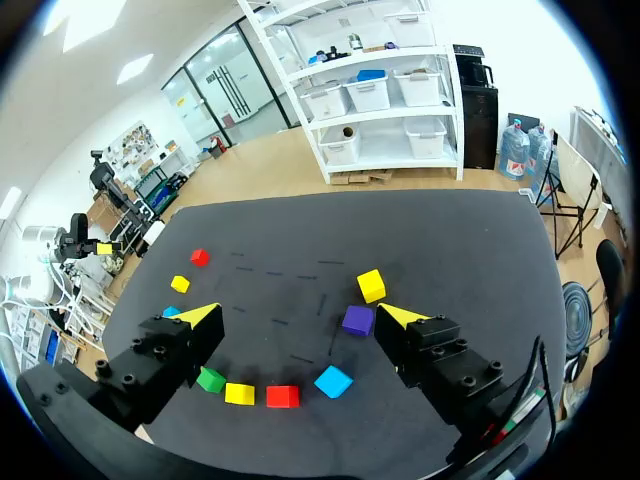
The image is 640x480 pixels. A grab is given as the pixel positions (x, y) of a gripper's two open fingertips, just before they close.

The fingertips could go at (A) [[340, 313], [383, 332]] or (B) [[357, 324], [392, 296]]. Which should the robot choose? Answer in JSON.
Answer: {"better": "A", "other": "finger_hits_object"}

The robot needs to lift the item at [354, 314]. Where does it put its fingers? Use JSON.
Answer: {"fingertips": [[341, 319], [381, 327]]}

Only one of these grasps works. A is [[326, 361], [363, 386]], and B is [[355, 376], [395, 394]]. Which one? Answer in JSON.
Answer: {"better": "A", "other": "finger_hits_object"}

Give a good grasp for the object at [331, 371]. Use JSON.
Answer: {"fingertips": [[321, 369], [353, 394]]}

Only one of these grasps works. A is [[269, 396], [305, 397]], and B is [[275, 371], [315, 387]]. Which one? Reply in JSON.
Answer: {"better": "A", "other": "slips"}

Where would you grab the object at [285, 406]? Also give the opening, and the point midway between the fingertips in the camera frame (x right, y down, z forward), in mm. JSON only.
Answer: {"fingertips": [[263, 392], [313, 399]], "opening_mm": 72, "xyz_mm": [-24, 211, 210]}

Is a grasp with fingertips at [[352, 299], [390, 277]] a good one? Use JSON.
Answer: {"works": true}

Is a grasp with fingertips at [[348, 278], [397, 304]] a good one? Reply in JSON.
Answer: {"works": true}

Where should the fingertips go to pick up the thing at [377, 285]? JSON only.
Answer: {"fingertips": [[355, 296], [389, 283]]}

